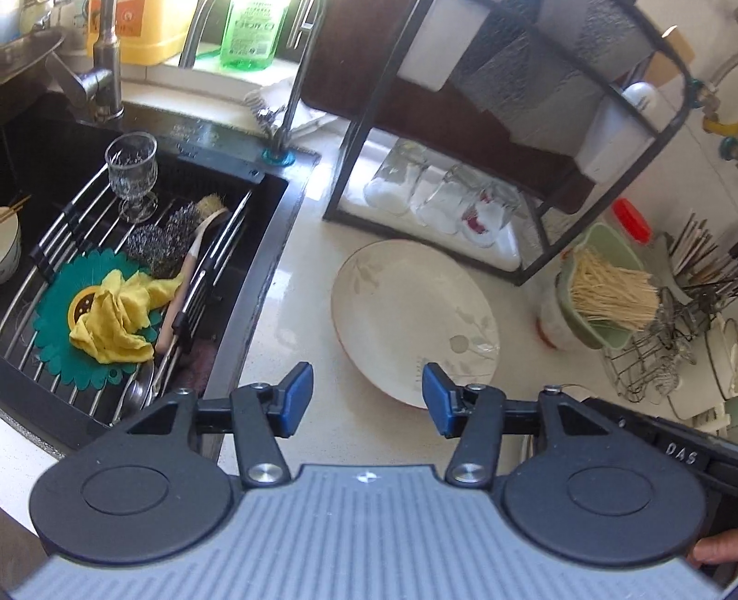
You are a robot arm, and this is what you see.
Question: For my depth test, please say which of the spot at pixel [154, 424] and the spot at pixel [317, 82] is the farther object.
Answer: The spot at pixel [317, 82]

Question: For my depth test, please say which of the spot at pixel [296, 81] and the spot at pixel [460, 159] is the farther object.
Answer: The spot at pixel [460, 159]

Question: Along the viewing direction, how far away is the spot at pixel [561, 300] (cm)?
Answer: About 37.0cm

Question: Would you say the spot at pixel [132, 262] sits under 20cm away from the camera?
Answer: No

